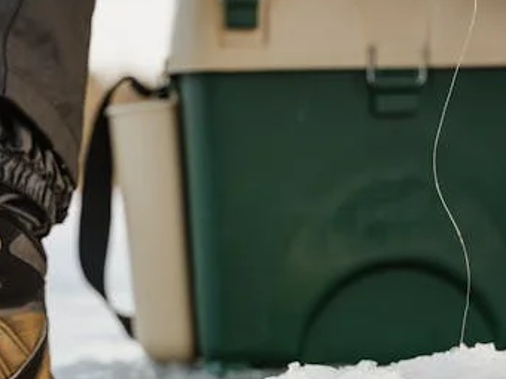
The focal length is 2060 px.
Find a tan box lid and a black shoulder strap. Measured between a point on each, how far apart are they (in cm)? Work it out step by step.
Tan box lid: pixel (389, 26), depth: about 179.0 cm
Black shoulder strap: pixel (103, 199), depth: about 185.4 cm
Gap across the image: about 29.9 cm
Depth gap = 185.4 - 179.0 = 6.4 cm
Total distance = sqrt(gap across the image^2 + depth gap^2) = sqrt(29.9^2 + 6.4^2) = 30.6 cm
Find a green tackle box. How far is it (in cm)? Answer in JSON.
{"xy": [365, 150], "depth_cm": 179.9}
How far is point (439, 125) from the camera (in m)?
1.795
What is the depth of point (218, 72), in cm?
179.6
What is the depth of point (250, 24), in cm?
178.5
